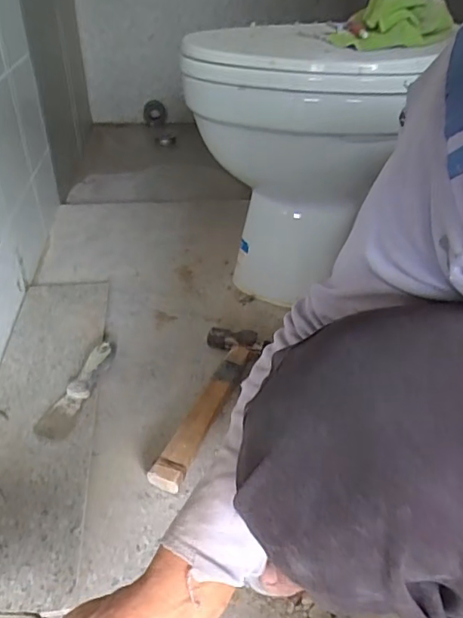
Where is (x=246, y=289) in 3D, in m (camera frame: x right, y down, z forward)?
(0.028, -0.037, 0.942)

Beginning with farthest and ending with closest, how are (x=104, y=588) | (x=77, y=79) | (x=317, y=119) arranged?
(x=77, y=79)
(x=317, y=119)
(x=104, y=588)

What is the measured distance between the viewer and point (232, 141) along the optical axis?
2.388 ft

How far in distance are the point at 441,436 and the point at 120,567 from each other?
471 millimetres

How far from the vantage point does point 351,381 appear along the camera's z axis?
0.593 feet

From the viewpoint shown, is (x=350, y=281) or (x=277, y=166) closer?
(x=350, y=281)

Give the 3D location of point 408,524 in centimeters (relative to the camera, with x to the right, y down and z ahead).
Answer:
(5.5, 6.8, 15.6)

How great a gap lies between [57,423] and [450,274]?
55.6 centimetres

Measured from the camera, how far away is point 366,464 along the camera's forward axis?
165mm

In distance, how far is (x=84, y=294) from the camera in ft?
2.93

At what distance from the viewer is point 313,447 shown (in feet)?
0.59

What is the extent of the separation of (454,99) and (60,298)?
77.8cm

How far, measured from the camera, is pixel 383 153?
2.342ft

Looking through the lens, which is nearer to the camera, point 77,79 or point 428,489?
point 428,489

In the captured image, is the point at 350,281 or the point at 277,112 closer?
the point at 350,281

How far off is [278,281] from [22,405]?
48.7 centimetres

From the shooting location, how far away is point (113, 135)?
5.203ft

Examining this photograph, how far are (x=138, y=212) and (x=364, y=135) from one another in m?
0.64

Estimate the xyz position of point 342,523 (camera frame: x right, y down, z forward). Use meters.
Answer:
(0.038, 0.073, 0.170)

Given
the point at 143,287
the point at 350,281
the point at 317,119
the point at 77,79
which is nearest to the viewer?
the point at 350,281

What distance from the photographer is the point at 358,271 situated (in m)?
0.30

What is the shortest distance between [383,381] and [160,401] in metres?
0.57

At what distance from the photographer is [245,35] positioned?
2.498ft
